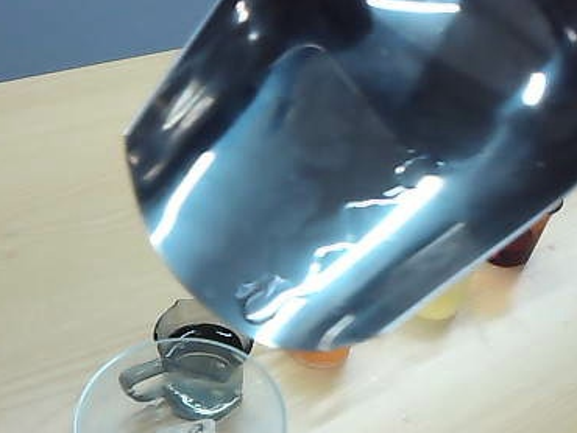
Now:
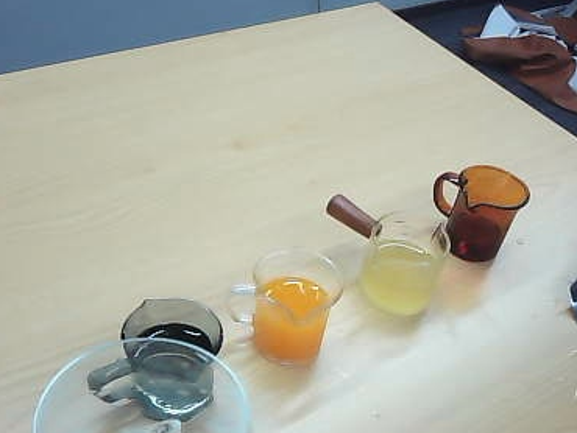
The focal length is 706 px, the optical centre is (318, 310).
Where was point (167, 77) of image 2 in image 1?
hidden
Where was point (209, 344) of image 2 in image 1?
[241, 345]
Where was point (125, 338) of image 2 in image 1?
[158, 338]
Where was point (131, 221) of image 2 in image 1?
hidden
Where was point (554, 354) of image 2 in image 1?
out of view
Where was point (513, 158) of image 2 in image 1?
hidden
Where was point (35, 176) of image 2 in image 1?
[70, 177]
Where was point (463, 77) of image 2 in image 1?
hidden
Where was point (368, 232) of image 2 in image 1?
hidden
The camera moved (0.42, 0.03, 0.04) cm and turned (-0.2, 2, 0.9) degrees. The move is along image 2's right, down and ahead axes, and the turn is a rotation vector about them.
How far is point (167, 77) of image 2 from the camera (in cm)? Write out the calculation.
In image 1: hidden, so can't triangulate
Depth by eye ~ 72.7 cm
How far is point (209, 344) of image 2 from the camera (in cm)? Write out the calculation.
In image 1: (241, 345)
Lens distortion: small
Corrected for the turn = (241, 345) rotated by (0.2, -2, -0.9) degrees = (217, 344)
Disparity in x = 217 - 209 = 8 px, too small to triangulate
Depth by eye ~ 43.4 cm
